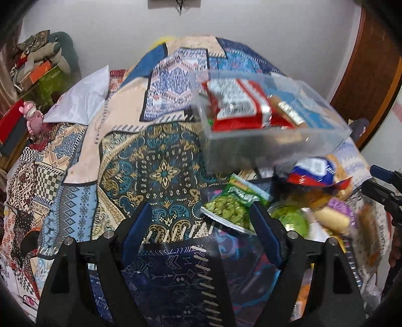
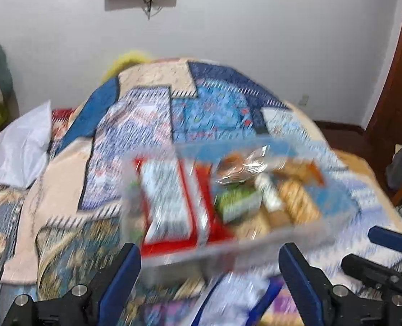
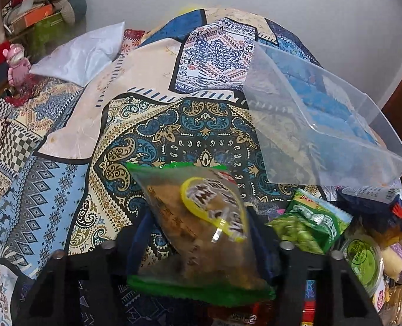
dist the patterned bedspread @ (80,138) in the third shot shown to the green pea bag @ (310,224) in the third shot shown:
239 millimetres
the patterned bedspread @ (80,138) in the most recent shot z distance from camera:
174 millimetres
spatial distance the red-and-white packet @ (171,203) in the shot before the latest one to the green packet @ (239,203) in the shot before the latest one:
70 millimetres
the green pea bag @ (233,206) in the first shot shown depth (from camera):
137 millimetres
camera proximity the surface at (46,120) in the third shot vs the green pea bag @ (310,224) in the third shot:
The green pea bag @ (310,224) in the third shot
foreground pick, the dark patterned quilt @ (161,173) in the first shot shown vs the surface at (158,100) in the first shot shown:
The dark patterned quilt @ (161,173) in the first shot shown
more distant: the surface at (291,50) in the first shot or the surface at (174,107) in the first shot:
The surface at (291,50) in the first shot
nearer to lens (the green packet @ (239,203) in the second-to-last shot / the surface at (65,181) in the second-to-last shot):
The green packet @ (239,203) in the second-to-last shot
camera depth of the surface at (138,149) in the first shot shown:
211 millimetres
